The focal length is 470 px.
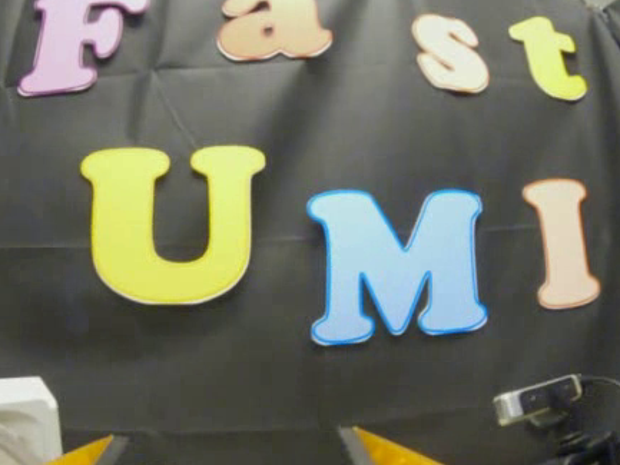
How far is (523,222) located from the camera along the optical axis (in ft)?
3.019

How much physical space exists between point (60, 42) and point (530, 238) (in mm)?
1174

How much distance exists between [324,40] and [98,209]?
25.46 inches

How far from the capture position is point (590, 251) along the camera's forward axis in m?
0.907

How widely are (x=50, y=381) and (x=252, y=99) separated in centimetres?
77.5

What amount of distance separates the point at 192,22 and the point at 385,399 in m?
1.028

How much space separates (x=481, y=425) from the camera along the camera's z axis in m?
0.856

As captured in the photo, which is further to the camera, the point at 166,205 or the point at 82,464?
the point at 166,205

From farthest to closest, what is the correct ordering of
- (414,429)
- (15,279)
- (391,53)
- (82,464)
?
(391,53) > (414,429) > (15,279) > (82,464)

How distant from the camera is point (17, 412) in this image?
29.8 centimetres

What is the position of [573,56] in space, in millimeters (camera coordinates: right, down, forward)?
(734, -526, 1002)

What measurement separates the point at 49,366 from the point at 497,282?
3.038 feet

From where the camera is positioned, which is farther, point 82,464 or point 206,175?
point 206,175

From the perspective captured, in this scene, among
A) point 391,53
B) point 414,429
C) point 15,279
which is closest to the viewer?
point 15,279

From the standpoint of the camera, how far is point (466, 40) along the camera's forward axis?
0.987 meters

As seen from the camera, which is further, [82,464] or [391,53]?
[391,53]

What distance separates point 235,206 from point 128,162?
240mm

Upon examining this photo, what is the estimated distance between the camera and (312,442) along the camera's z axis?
829mm

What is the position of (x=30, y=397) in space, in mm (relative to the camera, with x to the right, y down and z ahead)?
(-230, 161, 310)

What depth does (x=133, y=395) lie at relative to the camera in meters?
0.779

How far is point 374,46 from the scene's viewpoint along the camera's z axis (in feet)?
3.162

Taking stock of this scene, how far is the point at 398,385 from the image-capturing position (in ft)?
2.833

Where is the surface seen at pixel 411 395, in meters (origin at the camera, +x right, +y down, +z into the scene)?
(0.218, 0.370, 0.863)
